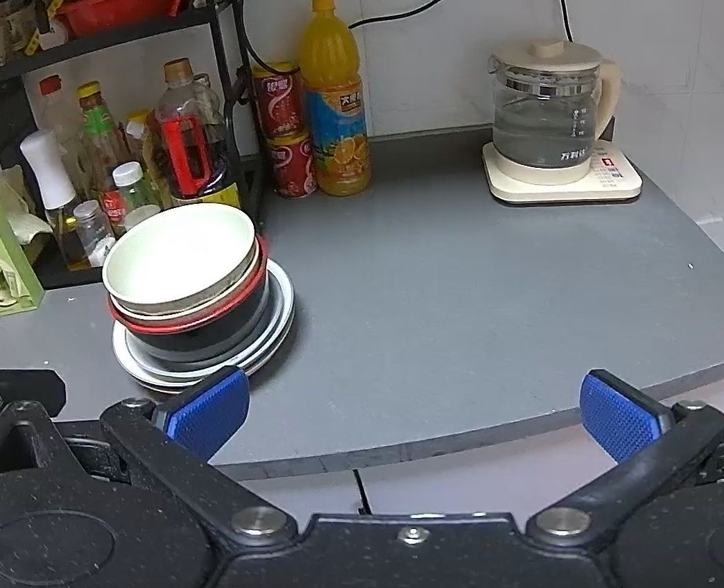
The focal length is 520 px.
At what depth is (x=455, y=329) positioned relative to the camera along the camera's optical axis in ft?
1.784

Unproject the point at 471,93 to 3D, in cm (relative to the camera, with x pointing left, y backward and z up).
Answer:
(-17.1, -76.7, 31.7)

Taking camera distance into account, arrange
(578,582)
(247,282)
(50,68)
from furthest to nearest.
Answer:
(50,68), (247,282), (578,582)

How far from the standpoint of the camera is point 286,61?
689 mm

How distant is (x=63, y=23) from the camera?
48.5cm

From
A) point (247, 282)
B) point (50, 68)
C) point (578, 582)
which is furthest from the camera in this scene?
point (50, 68)

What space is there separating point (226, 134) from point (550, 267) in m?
0.405

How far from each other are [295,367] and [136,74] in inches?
19.28

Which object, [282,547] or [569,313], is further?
[569,313]

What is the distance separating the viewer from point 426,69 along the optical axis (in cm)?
73.2

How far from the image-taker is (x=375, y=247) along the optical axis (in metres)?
0.639

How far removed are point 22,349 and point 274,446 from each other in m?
0.365

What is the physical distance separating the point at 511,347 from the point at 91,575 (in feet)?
1.668

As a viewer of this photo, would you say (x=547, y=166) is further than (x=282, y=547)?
Yes

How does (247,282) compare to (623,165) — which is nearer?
(247,282)

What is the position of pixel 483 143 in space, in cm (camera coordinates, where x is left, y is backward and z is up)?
(-19.6, -80.3, 24.5)

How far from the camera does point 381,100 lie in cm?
75.6

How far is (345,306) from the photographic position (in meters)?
0.561

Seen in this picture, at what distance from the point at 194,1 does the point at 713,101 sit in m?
0.923

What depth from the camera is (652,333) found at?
1.602 ft

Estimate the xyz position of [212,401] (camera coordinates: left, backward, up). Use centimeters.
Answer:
(3.4, -11.4, -2.5)

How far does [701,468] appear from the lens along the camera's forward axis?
0.071 metres

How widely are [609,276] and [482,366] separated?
0.202 m
